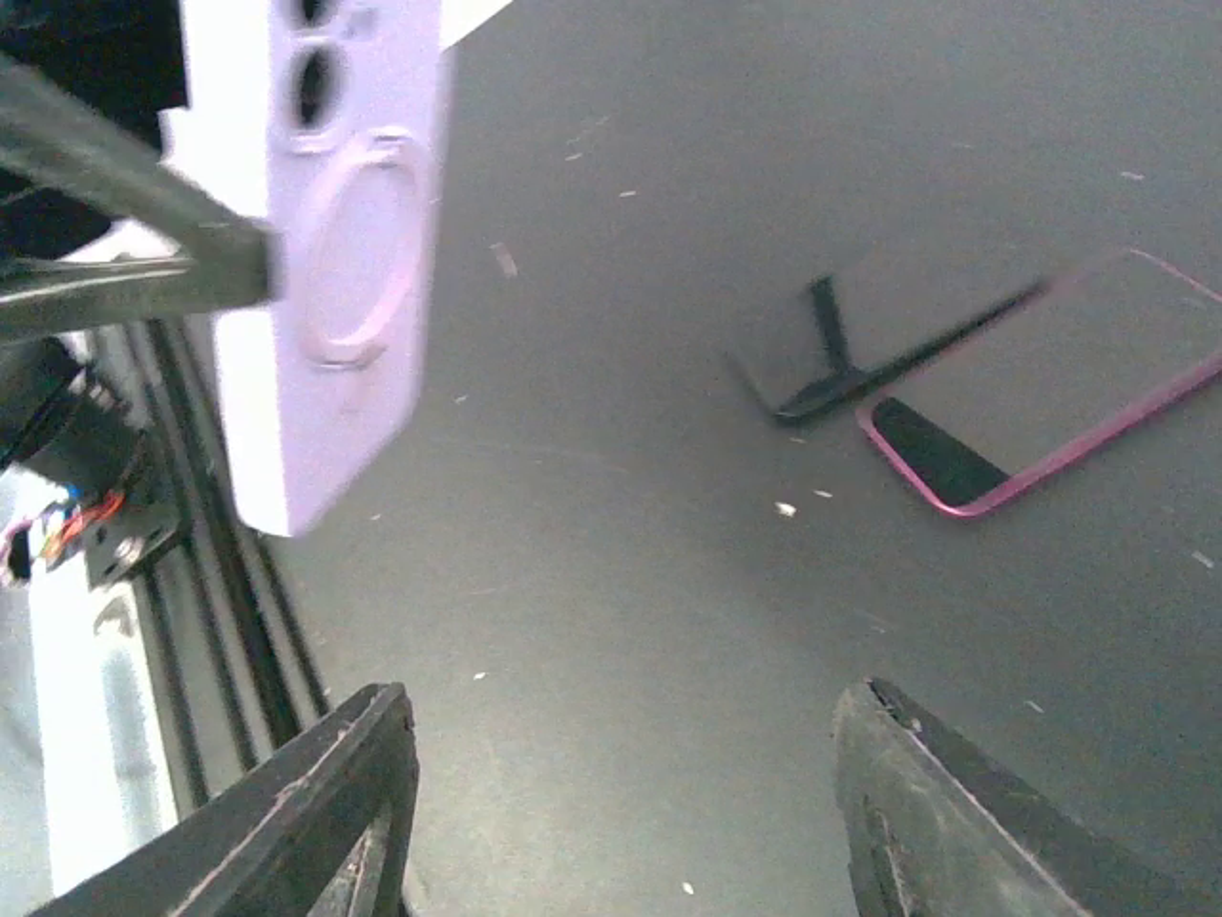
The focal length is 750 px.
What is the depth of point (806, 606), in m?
0.314
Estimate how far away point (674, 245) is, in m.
0.456
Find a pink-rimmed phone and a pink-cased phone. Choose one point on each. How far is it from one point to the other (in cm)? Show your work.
Pink-rimmed phone: at (1121, 335), depth ≈ 31.8 cm
Pink-cased phone: at (1198, 373), depth ≈ 29.9 cm
Gap across the image ≈ 2.6 cm
Depth gap = 31.8 - 29.9 = 1.9 cm
Straight-line distance = √(gap across the image² + depth gap²) = √(2.6² + 1.9²) = 3.2 cm
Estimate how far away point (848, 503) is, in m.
0.331
